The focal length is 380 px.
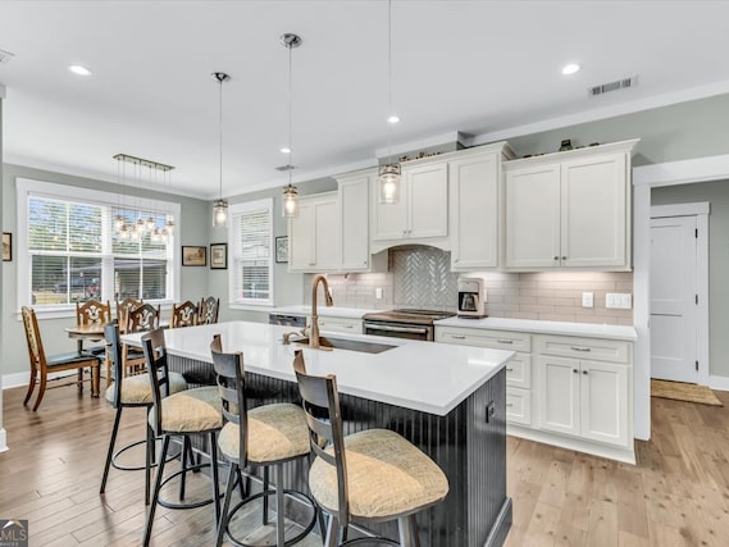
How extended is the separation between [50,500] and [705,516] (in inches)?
153

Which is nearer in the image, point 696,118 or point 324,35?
point 324,35

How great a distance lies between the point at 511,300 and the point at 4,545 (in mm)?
4034

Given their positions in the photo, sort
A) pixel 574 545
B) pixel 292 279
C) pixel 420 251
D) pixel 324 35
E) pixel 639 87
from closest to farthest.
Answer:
pixel 574 545
pixel 324 35
pixel 639 87
pixel 420 251
pixel 292 279

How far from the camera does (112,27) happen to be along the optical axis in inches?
88.6

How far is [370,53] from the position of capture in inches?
101

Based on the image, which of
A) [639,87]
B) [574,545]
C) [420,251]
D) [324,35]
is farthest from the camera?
[420,251]

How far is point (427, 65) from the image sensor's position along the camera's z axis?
8.94 ft

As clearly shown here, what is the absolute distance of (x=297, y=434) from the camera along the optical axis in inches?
66.6

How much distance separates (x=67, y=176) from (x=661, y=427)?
7448mm

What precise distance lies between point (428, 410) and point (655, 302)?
520 cm

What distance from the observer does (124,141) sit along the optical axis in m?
4.14

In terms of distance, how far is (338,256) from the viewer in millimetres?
4709

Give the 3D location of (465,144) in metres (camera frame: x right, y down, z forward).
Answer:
(1.07, -1.37, 4.09)

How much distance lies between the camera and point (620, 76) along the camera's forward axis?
9.52 ft

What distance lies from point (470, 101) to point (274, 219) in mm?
3565

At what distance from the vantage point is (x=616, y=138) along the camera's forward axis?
3395 millimetres

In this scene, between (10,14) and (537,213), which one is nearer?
(10,14)

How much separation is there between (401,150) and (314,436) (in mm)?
3595

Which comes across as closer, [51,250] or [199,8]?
[199,8]

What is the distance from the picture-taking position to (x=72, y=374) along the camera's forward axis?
4.98 m

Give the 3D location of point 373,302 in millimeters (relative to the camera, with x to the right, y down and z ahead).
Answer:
(109, 373, 4824)

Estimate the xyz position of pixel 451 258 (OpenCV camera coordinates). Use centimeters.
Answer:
(87, -15, 384)
